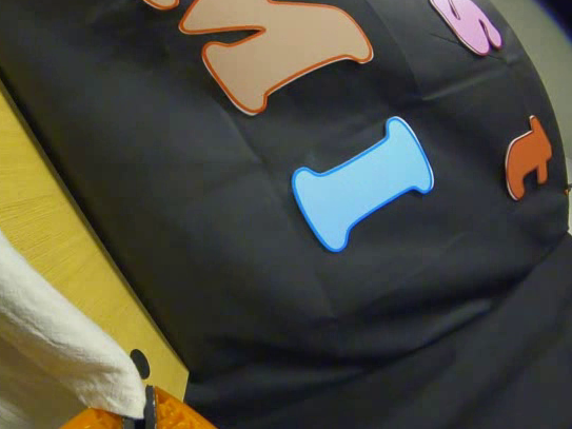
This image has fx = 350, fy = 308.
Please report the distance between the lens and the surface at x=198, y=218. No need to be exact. 0.52 m
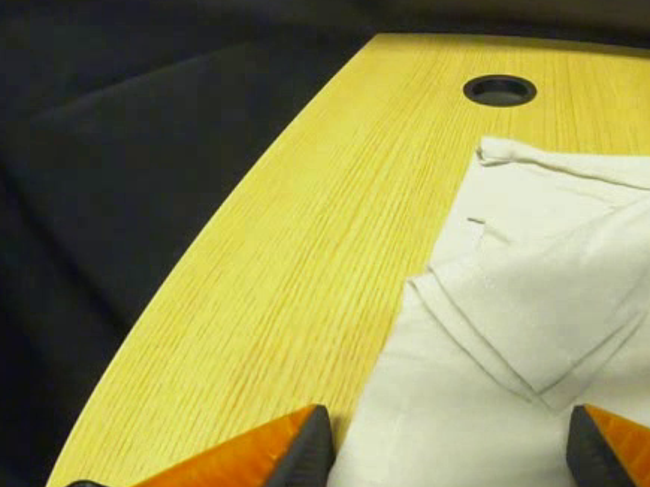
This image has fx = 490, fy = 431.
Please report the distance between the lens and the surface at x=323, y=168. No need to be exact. 0.27 m
